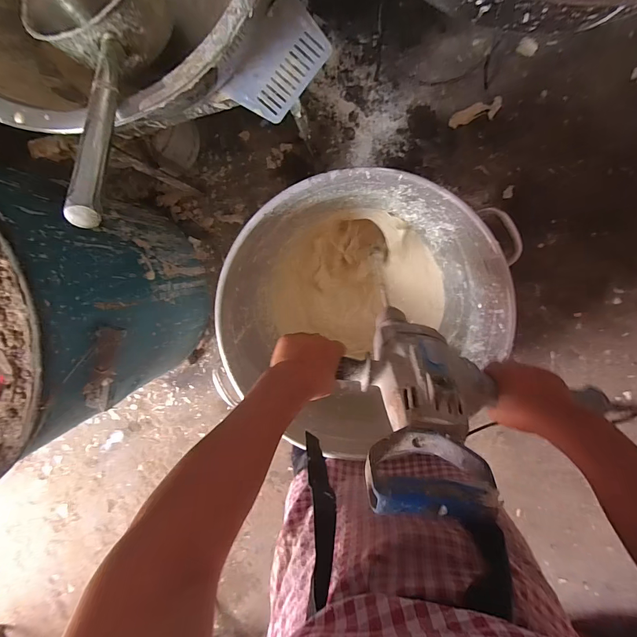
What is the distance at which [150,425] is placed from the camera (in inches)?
49.49

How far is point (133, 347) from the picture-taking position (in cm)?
73.1

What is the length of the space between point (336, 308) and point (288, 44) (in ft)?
2.078

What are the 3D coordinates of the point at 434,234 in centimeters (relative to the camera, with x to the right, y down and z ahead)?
(27.1, -19.5, 79.9)

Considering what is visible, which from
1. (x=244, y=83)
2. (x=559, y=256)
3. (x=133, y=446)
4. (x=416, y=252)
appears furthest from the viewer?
(x=133, y=446)

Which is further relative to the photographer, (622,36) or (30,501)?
(30,501)

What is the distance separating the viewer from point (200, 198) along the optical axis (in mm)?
1097

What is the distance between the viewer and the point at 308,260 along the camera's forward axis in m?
1.104

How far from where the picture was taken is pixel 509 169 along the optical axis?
104.1 cm

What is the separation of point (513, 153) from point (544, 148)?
8.7cm

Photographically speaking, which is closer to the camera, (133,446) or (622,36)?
(622,36)

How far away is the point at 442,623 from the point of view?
220 mm

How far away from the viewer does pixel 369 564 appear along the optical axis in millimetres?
318

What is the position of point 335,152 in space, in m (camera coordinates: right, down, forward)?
(0.052, -0.506, 1.042)

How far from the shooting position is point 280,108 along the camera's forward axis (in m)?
0.556

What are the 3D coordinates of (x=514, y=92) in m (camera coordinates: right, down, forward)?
(0.573, -0.661, 1.003)

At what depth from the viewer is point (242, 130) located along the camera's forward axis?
104.6 cm

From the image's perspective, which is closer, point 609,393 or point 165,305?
point 165,305

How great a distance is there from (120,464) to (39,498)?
1.279ft

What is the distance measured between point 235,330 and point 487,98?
994 millimetres

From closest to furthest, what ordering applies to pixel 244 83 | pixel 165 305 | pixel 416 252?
pixel 244 83
pixel 165 305
pixel 416 252

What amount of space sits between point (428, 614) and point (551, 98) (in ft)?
4.257

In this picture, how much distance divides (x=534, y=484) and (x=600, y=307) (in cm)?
62.8
